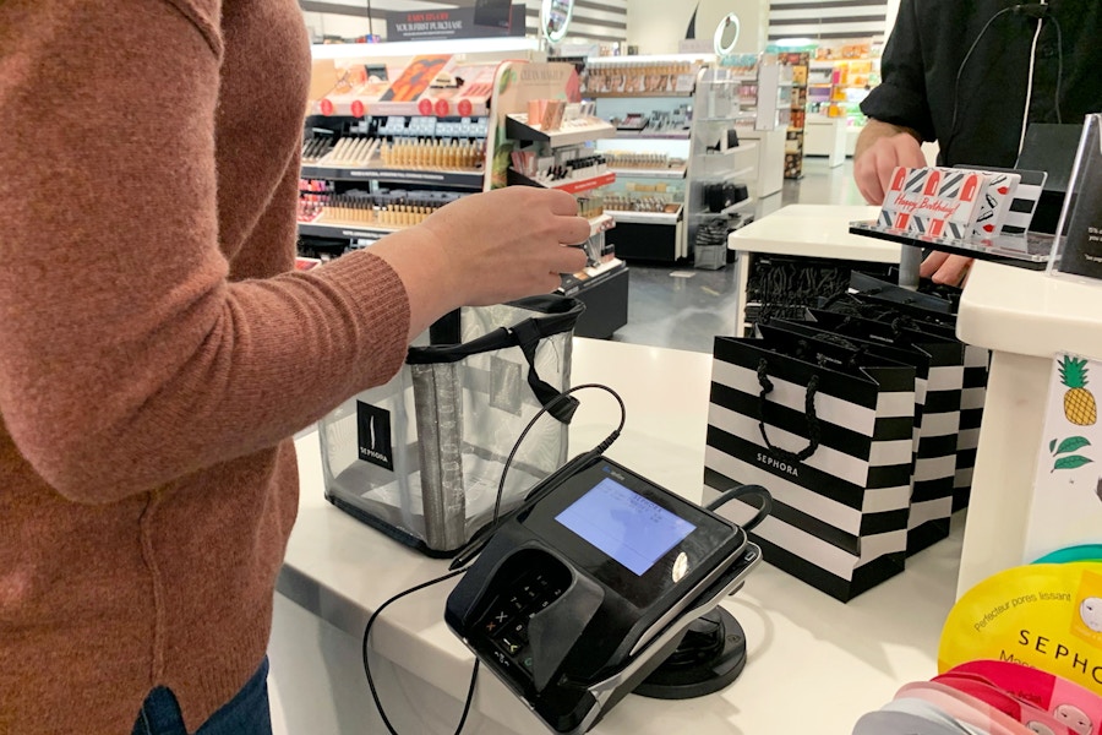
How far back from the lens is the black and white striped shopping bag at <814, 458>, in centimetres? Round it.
I'd estimate 112 centimetres.

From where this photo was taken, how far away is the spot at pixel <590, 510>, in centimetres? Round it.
Somewhere near 107 centimetres.

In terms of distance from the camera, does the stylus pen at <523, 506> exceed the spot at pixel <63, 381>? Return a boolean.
True

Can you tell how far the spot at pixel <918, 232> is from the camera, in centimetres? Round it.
Looks like 120 centimetres.

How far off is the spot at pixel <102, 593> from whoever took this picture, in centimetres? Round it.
Maybe 85 centimetres.

